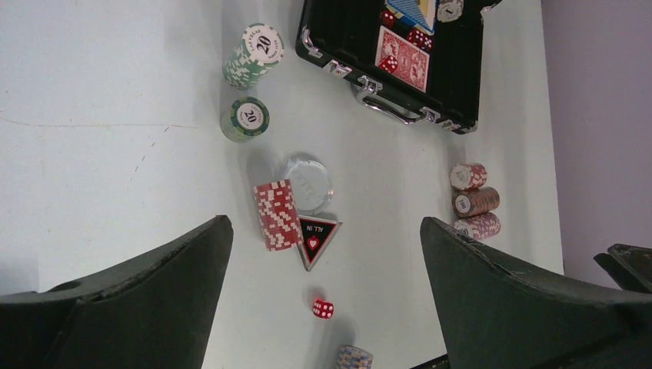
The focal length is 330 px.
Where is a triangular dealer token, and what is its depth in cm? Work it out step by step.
Position in the image: (317, 228)
Edges: (312, 267), (320, 219)
Span in the image = √((320 − 312)² + (267 − 219)²) = 49 px
Real span ≈ 5.5 cm
Distance = focal length × real span ÷ span in the image = 330 × 5.5 ÷ 49 = 37.0 cm
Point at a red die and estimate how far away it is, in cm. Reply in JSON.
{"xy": [322, 307], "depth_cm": 37.2}
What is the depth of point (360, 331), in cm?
41.2
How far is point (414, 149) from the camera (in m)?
0.481
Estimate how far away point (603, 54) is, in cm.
66.8
